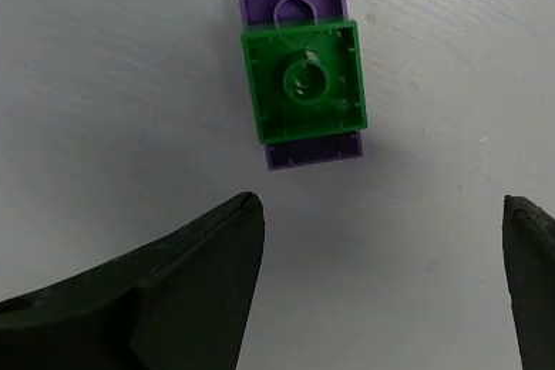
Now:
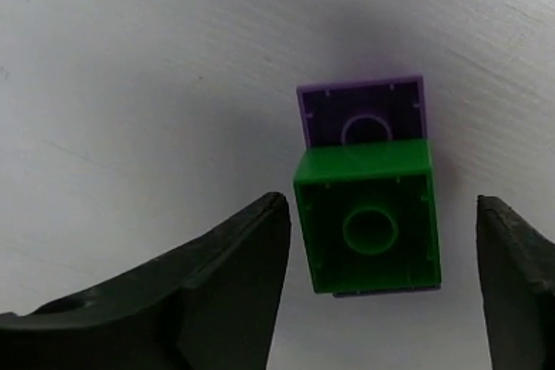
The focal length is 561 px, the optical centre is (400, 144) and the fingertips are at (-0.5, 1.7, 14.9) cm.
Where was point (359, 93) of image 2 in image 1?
out of view
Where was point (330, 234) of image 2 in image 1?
[270, 89]
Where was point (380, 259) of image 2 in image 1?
[314, 111]
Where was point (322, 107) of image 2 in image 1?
out of view
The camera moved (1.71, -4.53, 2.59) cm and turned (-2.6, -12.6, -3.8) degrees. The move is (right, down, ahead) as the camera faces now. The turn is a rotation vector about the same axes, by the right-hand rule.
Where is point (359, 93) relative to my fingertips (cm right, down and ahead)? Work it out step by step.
Same point in image 1: out of view, so can't triangulate
Depth ≈ 13.9 cm
Right of the camera = (x - centre x) · depth / focal length = (359 - 400) · 13.9 / 561 = -1.0 cm
Down from the camera = (y - centre y) · depth / focal length = (93 - 144) · 13.9 / 561 = -1.3 cm
From the fingertips = (right, down, depth) - fingertips = (-1.0, -1.3, 13.9) - (-0.5, 1.7, 14.9) = (-0.5, -3.0, -1.0) cm
Between the fingers? no
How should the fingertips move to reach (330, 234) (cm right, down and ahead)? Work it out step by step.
Same point in image 1: (270, 89)
Lens distortion: small
Corrected for the turn = (270, 89) rotated by (2.6, 12.6, 3.8) degrees = (400, 60)
Shift in y = 60 - 234 = -174 px
Pixels from centre = 60 - 144 = -84 px
Depth = (focal length · move down - pixels from centre · move ahead) / shift = (561 · (-4.53) - (-84) · 2.59) / (-174) = (-2541.33 - (-217.56)) / (-174) = -2323.77 / (-174) = 13.4 cm
Right of the camera = (x - centre x) · depth / focal length = (330 - 400) · 13.4 / 561 = -1.7 cm
Down from the camera = (y - centre y) · depth / focal length = (234 - 144) · 13.4 / 561 = 2.1 cm
From the fingertips = (right, down, depth) - fingertips = (-1.7, 2.1, 13.4) - (-0.5, 1.7, 14.9) = (-1.2, 0.4, -1.5) cm
Between the fingers? yes
